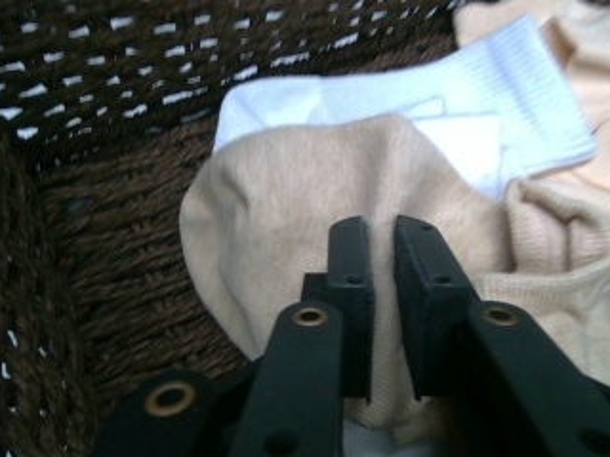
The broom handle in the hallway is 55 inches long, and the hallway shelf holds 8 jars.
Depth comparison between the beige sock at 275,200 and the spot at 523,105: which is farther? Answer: The spot at 523,105
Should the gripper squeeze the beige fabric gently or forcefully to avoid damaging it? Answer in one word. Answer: Gently
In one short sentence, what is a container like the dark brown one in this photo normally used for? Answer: It is normally used for storing or carrying household items such as laundry.
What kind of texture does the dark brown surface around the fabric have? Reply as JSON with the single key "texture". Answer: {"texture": "woven"}
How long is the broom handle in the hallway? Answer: 55 inches
